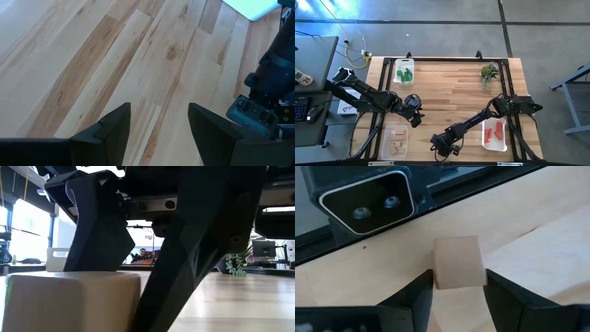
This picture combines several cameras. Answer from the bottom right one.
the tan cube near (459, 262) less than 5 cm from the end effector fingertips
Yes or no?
Yes.
